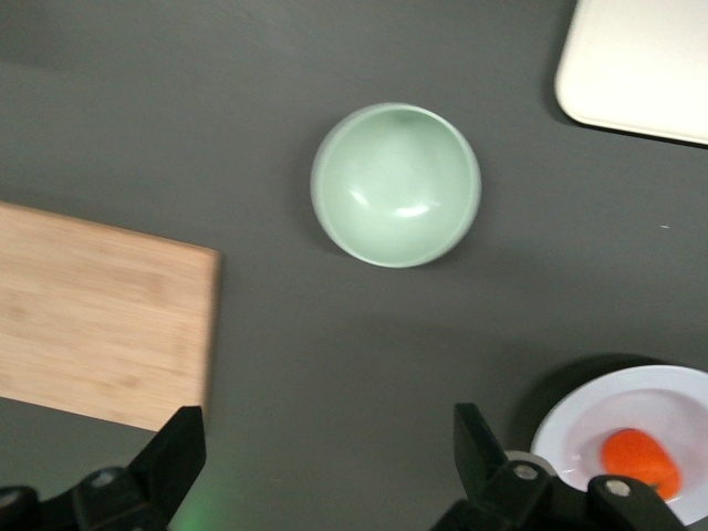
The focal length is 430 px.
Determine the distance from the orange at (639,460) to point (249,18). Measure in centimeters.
approx. 56.9 cm
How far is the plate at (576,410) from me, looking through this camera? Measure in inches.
approx. 17.2 in
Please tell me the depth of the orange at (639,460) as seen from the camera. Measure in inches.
approx. 17.1 in
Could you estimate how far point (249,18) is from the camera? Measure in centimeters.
approx. 37.1 cm
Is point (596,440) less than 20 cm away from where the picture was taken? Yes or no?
no
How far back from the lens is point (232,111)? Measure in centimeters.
approx. 39.7 cm
